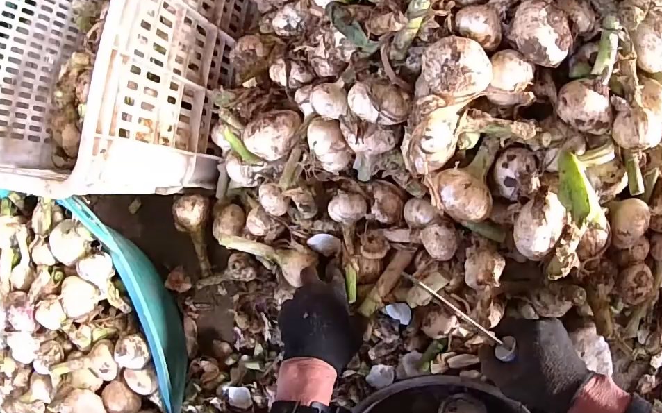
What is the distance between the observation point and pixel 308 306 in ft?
1.424

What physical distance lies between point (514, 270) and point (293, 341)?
0.262 meters

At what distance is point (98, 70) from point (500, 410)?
0.580m

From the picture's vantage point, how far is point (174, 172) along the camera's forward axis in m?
0.497

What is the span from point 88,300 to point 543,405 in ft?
1.710

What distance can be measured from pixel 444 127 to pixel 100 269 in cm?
41.5

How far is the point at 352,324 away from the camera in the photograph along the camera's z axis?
451 mm

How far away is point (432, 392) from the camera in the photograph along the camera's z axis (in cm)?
50.4

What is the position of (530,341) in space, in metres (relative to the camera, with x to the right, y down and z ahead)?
(0.177, 0.119, 0.336)

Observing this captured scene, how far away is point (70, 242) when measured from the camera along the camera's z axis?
472 millimetres

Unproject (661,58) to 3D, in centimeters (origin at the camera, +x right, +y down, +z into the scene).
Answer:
(29.0, -14.0, 28.0)

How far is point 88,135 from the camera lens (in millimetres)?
336

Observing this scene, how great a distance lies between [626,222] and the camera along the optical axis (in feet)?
1.132

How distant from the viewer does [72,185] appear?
34.1cm

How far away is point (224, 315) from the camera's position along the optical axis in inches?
23.80

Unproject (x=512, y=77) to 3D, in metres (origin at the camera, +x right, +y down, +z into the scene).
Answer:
(0.148, -0.109, 0.321)
